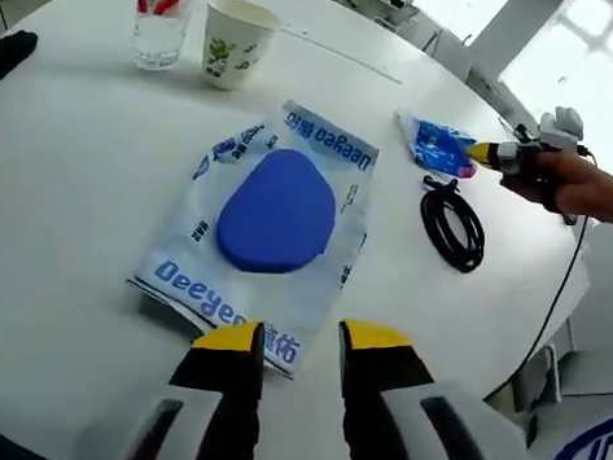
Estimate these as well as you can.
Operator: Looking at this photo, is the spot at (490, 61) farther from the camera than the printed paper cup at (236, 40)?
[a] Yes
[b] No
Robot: a
